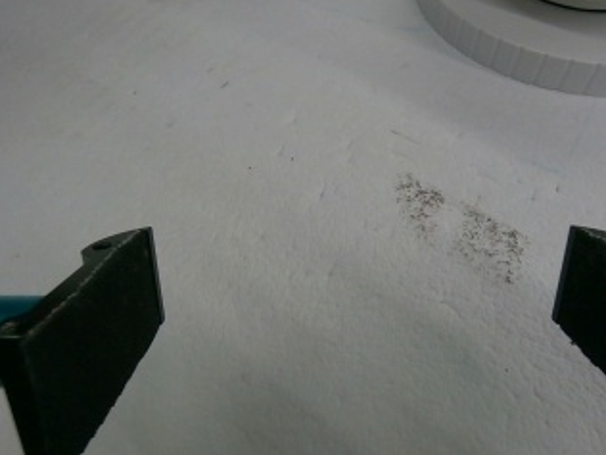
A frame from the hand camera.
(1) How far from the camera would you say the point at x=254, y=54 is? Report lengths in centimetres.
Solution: 20.7
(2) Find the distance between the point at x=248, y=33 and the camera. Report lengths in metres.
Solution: 0.217
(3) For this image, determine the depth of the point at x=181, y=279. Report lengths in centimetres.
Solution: 14.6
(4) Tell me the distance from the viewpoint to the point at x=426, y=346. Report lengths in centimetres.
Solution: 12.7
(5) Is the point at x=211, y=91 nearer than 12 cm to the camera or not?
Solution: no
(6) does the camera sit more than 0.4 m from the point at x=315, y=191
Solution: no
